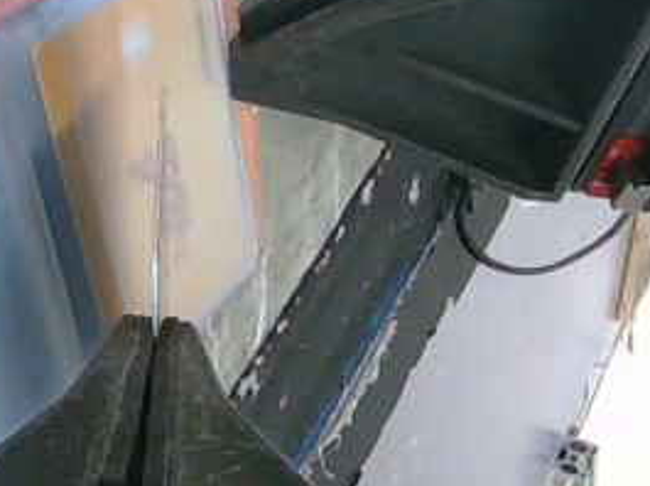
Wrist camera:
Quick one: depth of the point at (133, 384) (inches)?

4.4 in

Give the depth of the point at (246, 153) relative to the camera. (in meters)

0.249 m

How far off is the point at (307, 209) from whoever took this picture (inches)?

11.9 in

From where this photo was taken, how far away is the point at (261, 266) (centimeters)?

28.3 cm

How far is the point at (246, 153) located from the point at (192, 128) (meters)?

0.032 m

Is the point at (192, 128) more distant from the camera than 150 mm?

Yes

